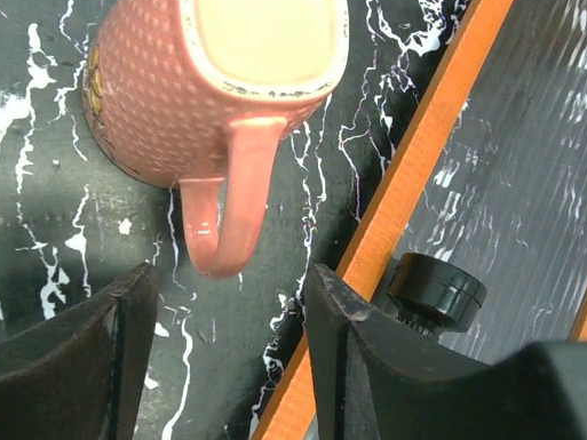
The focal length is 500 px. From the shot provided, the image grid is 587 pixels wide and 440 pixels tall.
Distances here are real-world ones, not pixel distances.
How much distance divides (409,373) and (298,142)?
0.193 metres

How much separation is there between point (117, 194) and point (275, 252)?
0.263 feet

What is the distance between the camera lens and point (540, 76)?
32.9 cm

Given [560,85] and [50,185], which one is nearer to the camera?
[50,185]

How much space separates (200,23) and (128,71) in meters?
0.033

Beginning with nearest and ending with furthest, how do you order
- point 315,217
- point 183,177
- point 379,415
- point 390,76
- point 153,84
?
point 379,415, point 153,84, point 183,177, point 315,217, point 390,76

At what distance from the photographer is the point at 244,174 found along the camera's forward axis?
14.7 centimetres

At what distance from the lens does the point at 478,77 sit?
0.305 m

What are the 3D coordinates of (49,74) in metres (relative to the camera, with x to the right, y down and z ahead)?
(-0.101, -0.060, 0.197)

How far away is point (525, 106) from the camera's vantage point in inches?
12.70

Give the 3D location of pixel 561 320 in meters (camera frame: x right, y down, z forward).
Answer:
(0.171, 0.065, 0.331)

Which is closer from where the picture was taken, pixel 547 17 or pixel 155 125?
pixel 155 125

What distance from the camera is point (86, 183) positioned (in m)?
0.204

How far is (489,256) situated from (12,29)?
0.907 feet

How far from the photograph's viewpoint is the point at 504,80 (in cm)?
31.5

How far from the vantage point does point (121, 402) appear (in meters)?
0.105

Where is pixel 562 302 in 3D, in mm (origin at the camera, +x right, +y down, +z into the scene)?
(173, 53, 333)

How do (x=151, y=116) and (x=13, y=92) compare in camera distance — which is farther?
(x=13, y=92)

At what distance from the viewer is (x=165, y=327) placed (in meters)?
0.219

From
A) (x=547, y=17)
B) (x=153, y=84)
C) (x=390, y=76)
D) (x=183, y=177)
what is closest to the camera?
(x=153, y=84)

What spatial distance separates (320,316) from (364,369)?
0.138ft

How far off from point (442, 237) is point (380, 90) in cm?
8.9

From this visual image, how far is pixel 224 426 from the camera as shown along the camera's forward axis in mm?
231
